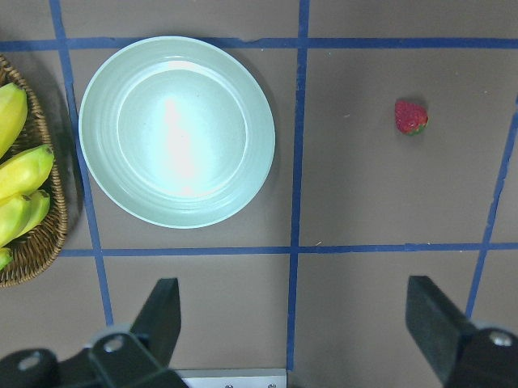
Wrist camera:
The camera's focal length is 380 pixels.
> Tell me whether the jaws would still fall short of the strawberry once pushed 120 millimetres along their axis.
yes
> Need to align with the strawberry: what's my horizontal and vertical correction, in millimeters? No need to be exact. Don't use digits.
one hundred thirty millimetres to the right / sixty-seven millimetres up
